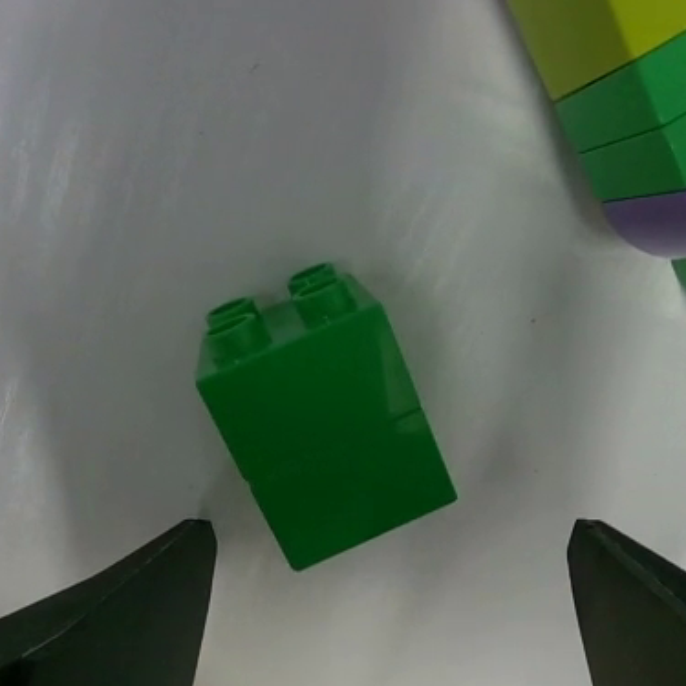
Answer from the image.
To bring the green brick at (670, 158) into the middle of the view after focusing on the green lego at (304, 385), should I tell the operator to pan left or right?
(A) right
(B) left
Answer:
(A) right
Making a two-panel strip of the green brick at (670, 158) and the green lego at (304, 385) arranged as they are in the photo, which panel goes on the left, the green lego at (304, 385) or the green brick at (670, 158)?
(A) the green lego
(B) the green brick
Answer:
(A) the green lego
